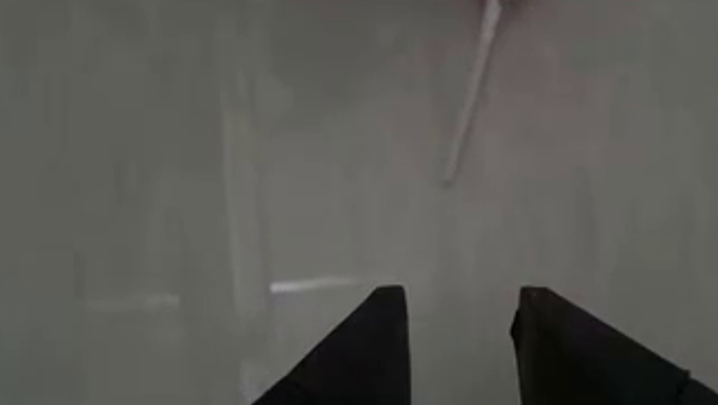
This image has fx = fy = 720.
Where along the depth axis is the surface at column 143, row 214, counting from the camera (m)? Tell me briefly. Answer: The camera is separated from the surface at column 143, row 214 by 0.186 meters.
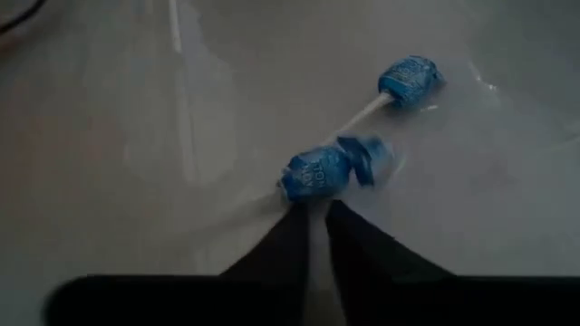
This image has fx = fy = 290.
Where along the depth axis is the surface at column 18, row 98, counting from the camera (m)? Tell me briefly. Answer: The camera is separated from the surface at column 18, row 98 by 0.123 meters.
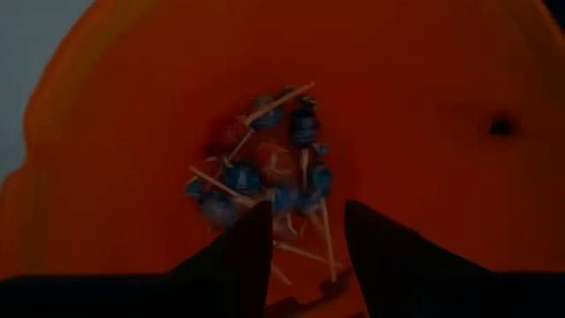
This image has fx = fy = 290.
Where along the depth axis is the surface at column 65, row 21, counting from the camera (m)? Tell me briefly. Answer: The camera is separated from the surface at column 65, row 21 by 0.185 meters.
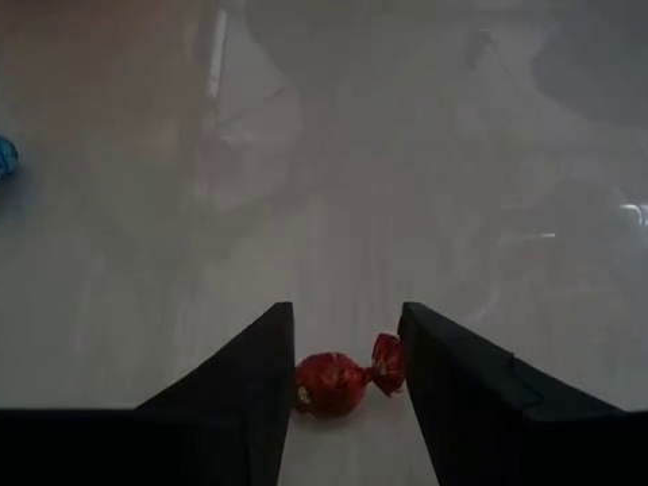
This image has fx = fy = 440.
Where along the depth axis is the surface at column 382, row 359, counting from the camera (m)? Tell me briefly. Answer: The camera is separated from the surface at column 382, row 359 by 0.129 meters.
